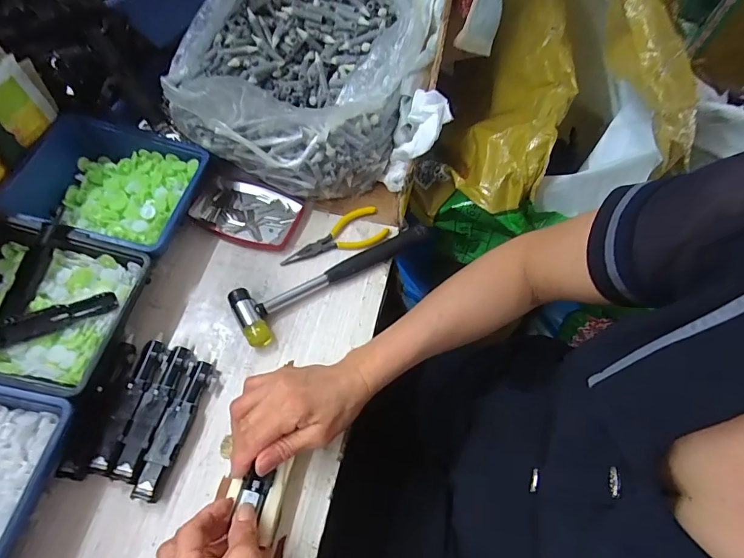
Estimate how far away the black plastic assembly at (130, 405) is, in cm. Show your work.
Opposite edges: (159, 341), (96, 472)
True size across the line of sight ~ 13.5 cm
Apparent size = sqrt((159 - 96)**2 + (472 - 341)**2) = 145 px
Focal length ~ 420 px
Distance = focal length * true size / apparent size = 420 * 13.5 / 145 = 39.1 cm
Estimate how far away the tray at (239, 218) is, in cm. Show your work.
Opposite edges: (199, 195), (293, 231)
True size across the line of sight ~ 12.1 cm
Apparent size = sqrt((293 - 199)**2 + (231 - 195)**2) = 101 px
Distance = focal length * true size / apparent size = 420 * 12.1 / 101 = 50.3 cm
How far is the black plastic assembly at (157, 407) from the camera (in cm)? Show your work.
Opposite edges: (183, 347), (119, 478)
True size across the line of sight ~ 13.5 cm
Apparent size = sqrt((183 - 119)**2 + (478 - 347)**2) = 146 px
Distance = focal length * true size / apparent size = 420 * 13.5 / 146 = 38.8 cm
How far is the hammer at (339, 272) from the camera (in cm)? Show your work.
Opposite edges: (230, 306), (432, 233)
True size across the line of sight ~ 23.8 cm
Apparent size = sqrt((432 - 230)**2 + (306 - 233)**2) = 215 px
Distance = focal length * true size / apparent size = 420 * 23.8 / 215 = 46.5 cm
